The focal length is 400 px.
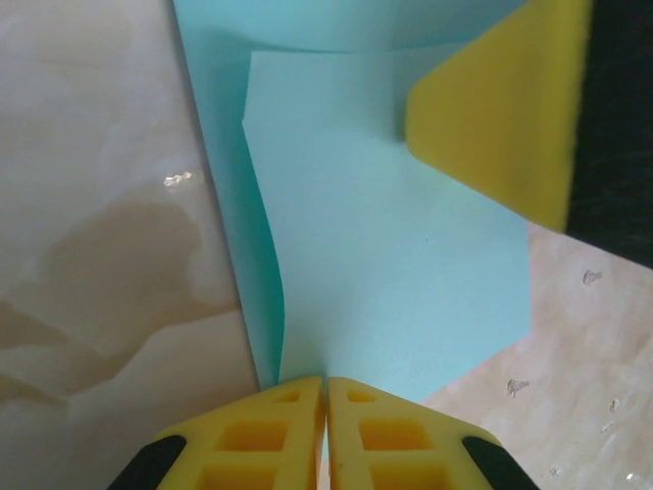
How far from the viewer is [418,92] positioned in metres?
0.08

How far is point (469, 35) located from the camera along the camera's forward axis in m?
0.10

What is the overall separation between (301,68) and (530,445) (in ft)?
0.49

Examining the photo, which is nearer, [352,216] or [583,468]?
[352,216]

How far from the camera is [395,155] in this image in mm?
96

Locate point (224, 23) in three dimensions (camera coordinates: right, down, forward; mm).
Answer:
(-17, -41, 72)

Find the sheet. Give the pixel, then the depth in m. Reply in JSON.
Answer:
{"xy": [388, 256], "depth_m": 0.099}

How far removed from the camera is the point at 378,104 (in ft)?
0.30

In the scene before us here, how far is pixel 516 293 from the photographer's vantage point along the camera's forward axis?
129 millimetres

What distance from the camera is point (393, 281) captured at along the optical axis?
0.10 m

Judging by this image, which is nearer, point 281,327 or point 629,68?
point 629,68

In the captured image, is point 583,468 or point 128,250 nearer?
point 128,250

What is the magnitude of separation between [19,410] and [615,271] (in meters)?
0.20

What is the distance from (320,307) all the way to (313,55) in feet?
0.18

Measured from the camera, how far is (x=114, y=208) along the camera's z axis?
0.222 ft

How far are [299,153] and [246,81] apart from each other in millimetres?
17

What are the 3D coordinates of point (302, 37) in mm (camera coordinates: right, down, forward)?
(-3, -42, 80)

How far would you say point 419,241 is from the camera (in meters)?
0.10
